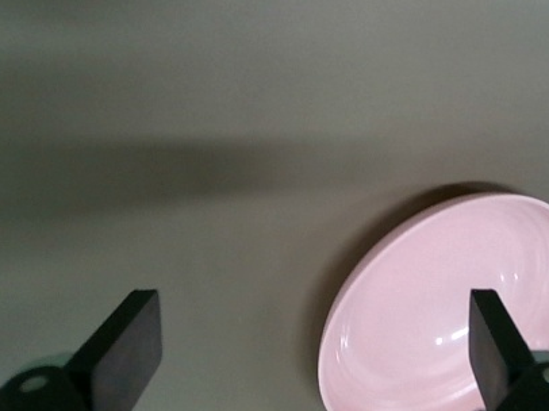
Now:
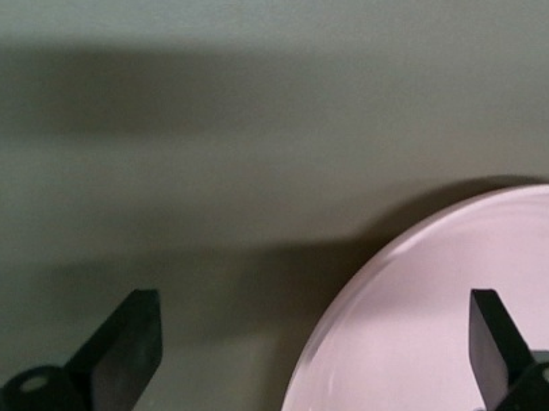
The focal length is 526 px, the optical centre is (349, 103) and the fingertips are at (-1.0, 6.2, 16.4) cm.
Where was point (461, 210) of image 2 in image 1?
[446, 211]
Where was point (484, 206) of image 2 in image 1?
[463, 207]
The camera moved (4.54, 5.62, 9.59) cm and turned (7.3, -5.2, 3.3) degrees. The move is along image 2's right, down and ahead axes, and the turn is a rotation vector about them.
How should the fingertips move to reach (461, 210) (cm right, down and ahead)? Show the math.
Match in image 1: (446, 211)
Lens distortion: small
With the camera's turn undone = (446, 211) rotated by (-7.3, 5.2, -3.3) degrees = (509, 279)
Parallax in y = 279 - 210 = 69 px
Pixels from centre = 279 - 103 = 176 px
Depth = (focal length * move down - pixels from centre * move ahead) / parallax = (526 * 5.62 - 176 * 9.59) / 69 = (2956.12 - 1687.84) / 69 = 1268.28 / 69 = 18.4 cm
Right of the camera = (x - centre x) * depth / focal length = (461 - 349) * 18.4 / 526 = 3.9 cm
Down from the camera = (y - centre y) * depth / focal length = (210 - 103) * 18.4 / 526 = 3.7 cm
From the fingertips = (right, down, depth) - fingertips = (3.9, 3.7, 18.4) - (-1.0, 6.2, 16.4) = (4.9, -2.5, 2.0) cm
Would the fingertips close on that exact spot? no
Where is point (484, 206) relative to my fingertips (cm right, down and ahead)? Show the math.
Match in image 1: (463, 207)
Lens distortion: small
With the camera's turn undone = (463, 207) rotated by (-7.3, 5.2, -3.3) degrees = (527, 274)
Parallax in y = 274 - 206 = 68 px
Pixels from centre = 274 - 103 = 171 px
Depth = (focal length * move down - pixels from centre * move ahead) / parallax = (526 * 5.62 - 171 * 9.59) / 68 = (2956.12 - 1639.89) / 68 = 1316.23 / 68 = 19.4 cm
Right of the camera = (x - centre x) * depth / focal length = (484 - 349) * 19.4 / 526 = 5.0 cm
Down from the camera = (y - centre y) * depth / focal length = (206 - 103) * 19.4 / 526 = 3.8 cm
From the fingertips = (right, down, depth) - fingertips = (5.0, 3.8, 19.4) - (-1.0, 6.2, 16.4) = (6.0, -2.4, 3.0) cm
Would the fingertips close on that exact spot? no
